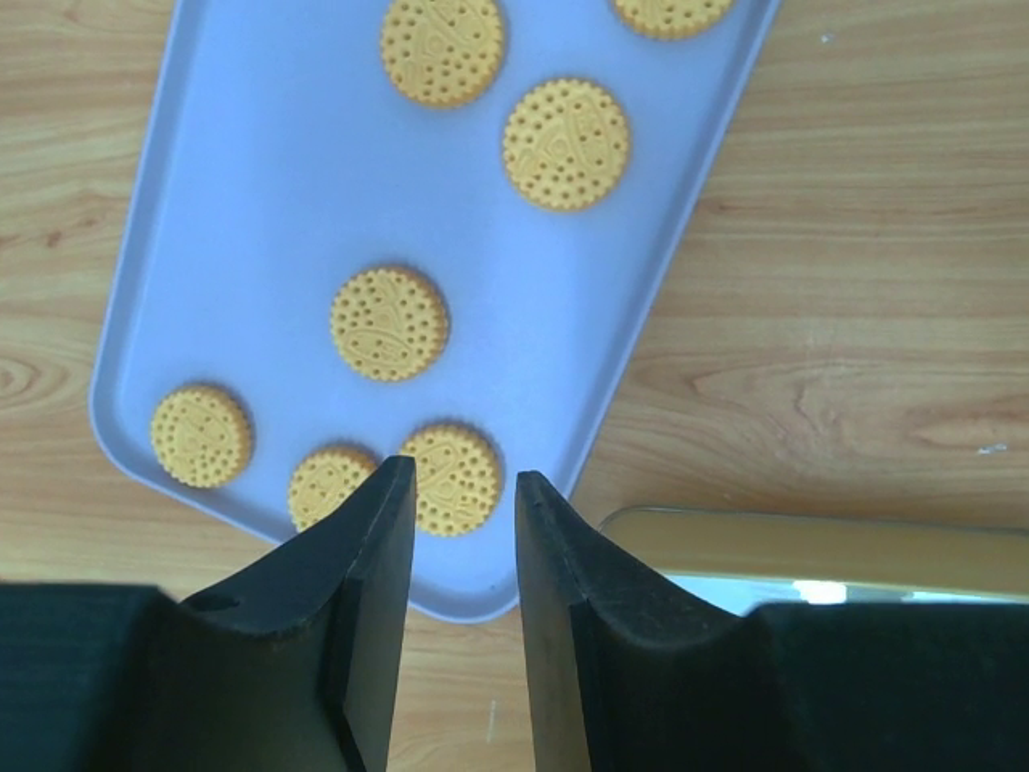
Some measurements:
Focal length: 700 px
is the cookie at (565,143) over 0.76 in wide
True or false?
True.
Estimate how far from the lens the cookie at (565,143) is. Report lengths in inches. Digits only.
10.3
Quick one: depth of the tray? Report lengths in inches. Digits only.
11.4
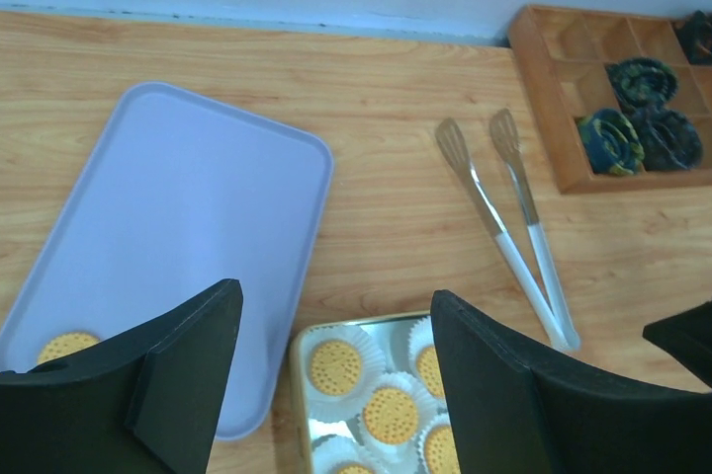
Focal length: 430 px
is the white paper cup at (333,409) over 1 in wide
True or false?
True.
Estimate how far from the lens the white paper cup at (333,409) is. Report lengths in inches. Digits only.
14.6
Quick one: depth of the tray at (194,207)? Report lengths in inches. Digits only.
16.1
